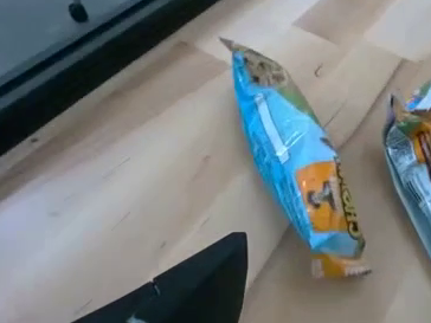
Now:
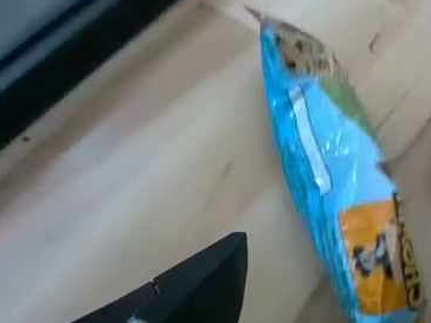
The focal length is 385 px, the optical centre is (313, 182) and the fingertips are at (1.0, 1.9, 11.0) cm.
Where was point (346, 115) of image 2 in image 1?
[298, 109]
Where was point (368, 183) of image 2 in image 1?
[316, 150]
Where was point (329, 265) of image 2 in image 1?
[290, 208]
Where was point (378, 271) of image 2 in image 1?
[325, 204]
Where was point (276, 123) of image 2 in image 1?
[245, 120]
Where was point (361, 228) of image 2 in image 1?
[312, 178]
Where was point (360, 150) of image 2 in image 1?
[310, 130]
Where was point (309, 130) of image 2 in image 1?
[271, 122]
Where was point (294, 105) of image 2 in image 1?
[258, 106]
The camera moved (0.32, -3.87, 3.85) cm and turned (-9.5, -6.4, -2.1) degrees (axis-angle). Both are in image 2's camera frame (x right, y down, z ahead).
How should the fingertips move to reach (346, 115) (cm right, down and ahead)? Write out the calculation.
Same point in image 1: (298, 109)
Lens distortion: small
With the camera's turn undone = (298, 109) rotated by (9.5, 6.4, 2.1) degrees = (345, 40)
Disparity in y = 40 - 115 = -75 px
Pixels from centre = 40 - 182 = -142 px
Depth = (focal length * move down - pixels from centre * move ahead) / disparity = (385 * (-3.87) - (-142) * 3.85) / (-75) = (-1489.95 - (-546.7)) / (-75) = -943.25 / (-75) = 12.6 cm
Right of the camera = (x - centre x) * depth / focal length = (346 - 313) * 12.6 / 385 = 1.1 cm
Down from the camera = (y - centre y) * depth / focal length = (115 - 182) * 12.6 / 385 = -2.2 cm
Offset = (right, down, depth) - fingertips = (1.1, -2.2, 12.6) - (1.0, 1.9, 11.0) = (0.1, -4.1, 1.6) cm
Between the fingers? no
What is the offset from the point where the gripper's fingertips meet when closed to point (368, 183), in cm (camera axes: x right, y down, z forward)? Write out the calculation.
Same point in image 1: (316, 150)
Lens distortion: small
With the camera's turn undone = (316, 150) rotated by (9.5, 6.4, 2.1) degrees = (362, 85)
Disparity in y = 85 - 183 = -98 px
Pixels from centre = 85 - 182 = -97 px
Depth = (focal length * move down - pixels from centre * move ahead) / disparity = (385 * (-3.87) - (-97) * 3.85) / (-98) = (-1489.95 - (-373.45)) / (-98) = -1116.5 / (-98) = 11.4 cm
Right of the camera = (x - centre x) * depth / focal length = (368 - 313) * 11.4 / 385 = 1.6 cm
Down from the camera = (y - centre y) * depth / focal length = (183 - 182) * 11.4 / 385 = 0.0 cm
Offset = (right, down, depth) - fingertips = (1.6, 0.0, 11.4) - (1.0, 1.9, 11.0) = (0.6, -1.9, 0.4) cm
Between the fingers? maybe
